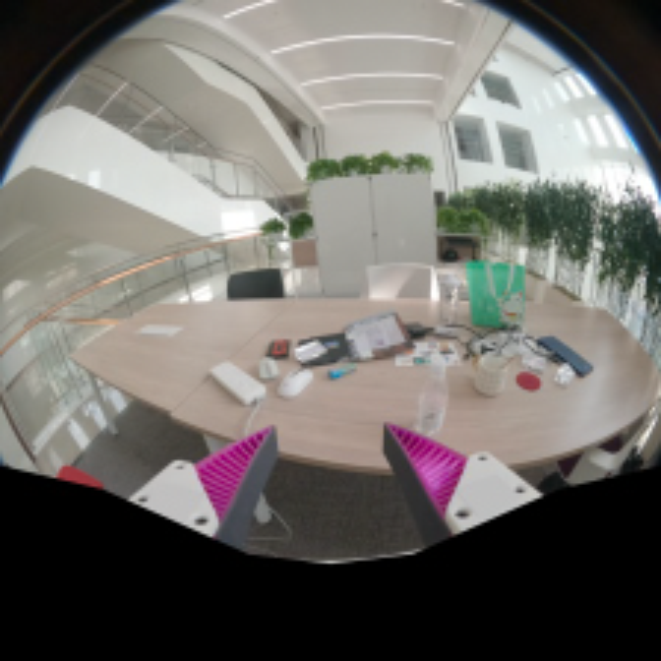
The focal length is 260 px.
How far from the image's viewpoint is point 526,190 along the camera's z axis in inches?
100.05

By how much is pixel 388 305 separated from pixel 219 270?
14.121 ft

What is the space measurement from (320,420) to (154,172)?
3797 mm

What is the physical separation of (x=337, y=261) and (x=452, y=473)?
10.882 ft

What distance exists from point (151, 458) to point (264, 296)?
1.52m

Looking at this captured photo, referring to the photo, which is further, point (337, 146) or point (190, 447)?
point (337, 146)

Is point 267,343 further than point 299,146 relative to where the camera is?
No

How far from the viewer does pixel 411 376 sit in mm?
693

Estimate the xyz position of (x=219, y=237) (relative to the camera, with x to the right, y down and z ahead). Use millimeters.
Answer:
(-1977, -1611, 4036)

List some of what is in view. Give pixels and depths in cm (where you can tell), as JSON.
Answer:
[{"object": "long oval wooden table", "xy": [178, 355], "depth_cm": 93.6}, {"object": "white cabinet", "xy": [370, 222], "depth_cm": 299.1}, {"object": "clear bottle", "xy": [432, 402]}, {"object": "translucent green container", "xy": [497, 290], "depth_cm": 82.4}]

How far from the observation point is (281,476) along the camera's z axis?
4.105ft

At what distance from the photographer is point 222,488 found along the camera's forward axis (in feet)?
0.27

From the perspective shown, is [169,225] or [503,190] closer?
[169,225]

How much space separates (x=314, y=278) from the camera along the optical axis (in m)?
3.86

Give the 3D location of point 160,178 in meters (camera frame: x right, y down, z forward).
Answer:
(-2.378, -2.090, 2.479)

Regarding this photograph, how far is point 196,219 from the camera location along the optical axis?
132.86 inches

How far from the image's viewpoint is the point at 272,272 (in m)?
1.84

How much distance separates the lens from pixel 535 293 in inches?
102.56
